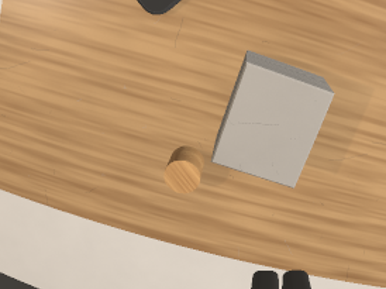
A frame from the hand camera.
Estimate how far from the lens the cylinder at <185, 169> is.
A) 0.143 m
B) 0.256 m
B
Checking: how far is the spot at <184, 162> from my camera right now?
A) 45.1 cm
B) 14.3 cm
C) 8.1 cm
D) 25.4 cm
D
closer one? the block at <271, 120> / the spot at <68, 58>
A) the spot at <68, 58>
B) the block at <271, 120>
B
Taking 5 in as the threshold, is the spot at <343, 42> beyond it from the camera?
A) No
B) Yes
B
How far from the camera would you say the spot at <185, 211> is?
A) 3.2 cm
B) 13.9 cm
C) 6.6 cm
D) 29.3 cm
D
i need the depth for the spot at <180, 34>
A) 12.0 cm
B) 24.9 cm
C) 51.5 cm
B
